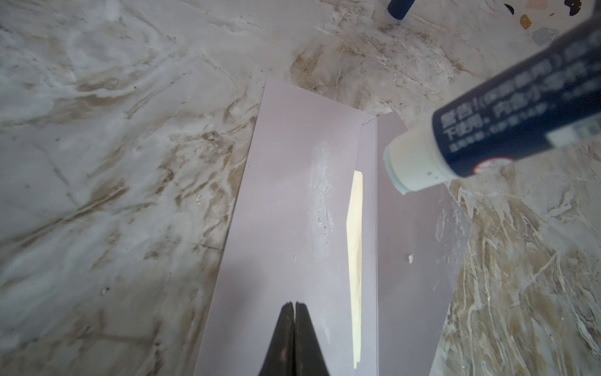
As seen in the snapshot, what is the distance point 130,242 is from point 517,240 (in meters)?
0.334

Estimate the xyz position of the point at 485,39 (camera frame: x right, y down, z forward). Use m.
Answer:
(0.298, -0.234, 0.331)

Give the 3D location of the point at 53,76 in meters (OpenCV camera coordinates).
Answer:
(-0.156, -0.074, 0.135)

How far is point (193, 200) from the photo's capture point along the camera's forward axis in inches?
5.38

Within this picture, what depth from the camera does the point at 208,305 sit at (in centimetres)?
12.2

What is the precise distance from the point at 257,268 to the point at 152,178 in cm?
8.5

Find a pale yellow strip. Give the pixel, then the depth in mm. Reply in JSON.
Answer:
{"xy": [356, 243], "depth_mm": 160}

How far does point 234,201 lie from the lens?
0.144m

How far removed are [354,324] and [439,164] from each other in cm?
11.4

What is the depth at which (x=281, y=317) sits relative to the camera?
0.083 metres

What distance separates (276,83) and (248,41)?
4.7 cm

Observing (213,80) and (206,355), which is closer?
(206,355)

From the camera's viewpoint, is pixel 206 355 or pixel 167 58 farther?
pixel 167 58

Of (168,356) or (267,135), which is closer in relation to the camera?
(168,356)

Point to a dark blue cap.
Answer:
(398, 8)

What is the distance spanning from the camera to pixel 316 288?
142mm

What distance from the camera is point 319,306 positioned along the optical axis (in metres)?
0.139

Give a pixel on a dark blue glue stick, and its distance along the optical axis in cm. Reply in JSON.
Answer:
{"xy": [487, 130], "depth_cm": 6.0}

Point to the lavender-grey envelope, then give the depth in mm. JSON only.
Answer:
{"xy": [293, 211], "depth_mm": 153}

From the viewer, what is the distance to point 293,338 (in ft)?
0.237

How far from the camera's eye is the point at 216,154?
0.150 metres
